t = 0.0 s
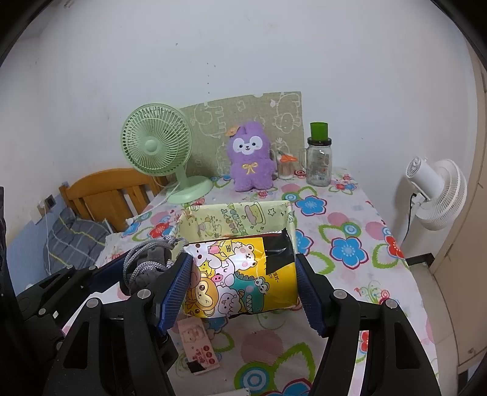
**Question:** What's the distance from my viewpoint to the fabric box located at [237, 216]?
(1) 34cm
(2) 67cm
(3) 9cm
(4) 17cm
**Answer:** 1

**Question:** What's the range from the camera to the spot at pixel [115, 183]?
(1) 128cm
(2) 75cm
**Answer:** 2

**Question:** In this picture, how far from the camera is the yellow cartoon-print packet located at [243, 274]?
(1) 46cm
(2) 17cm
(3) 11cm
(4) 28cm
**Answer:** 3

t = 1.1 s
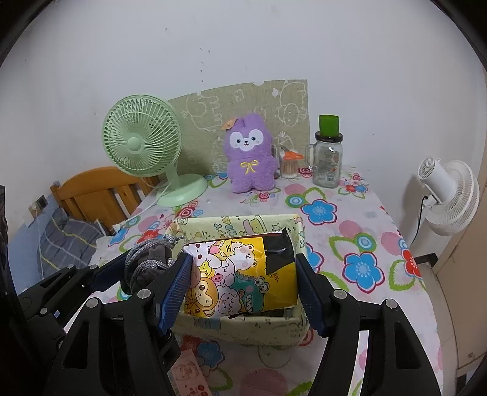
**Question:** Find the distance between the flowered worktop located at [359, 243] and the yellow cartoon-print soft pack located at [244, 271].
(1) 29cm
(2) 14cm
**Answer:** 1

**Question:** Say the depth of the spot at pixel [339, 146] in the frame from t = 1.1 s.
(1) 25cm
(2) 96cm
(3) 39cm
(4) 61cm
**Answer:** 3

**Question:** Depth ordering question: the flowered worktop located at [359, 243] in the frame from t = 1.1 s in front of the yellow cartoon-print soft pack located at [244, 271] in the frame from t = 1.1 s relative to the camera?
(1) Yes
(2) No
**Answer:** 2

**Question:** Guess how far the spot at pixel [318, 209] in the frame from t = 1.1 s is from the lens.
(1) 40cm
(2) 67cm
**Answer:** 1

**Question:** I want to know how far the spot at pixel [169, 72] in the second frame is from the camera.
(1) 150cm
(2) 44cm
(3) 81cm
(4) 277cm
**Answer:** 2

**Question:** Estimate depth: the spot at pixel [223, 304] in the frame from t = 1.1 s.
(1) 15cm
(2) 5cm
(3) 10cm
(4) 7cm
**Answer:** 3

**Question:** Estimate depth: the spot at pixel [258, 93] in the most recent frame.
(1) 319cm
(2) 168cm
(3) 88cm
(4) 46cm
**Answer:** 4

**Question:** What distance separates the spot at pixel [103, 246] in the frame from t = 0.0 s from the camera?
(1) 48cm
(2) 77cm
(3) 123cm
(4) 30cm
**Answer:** 2

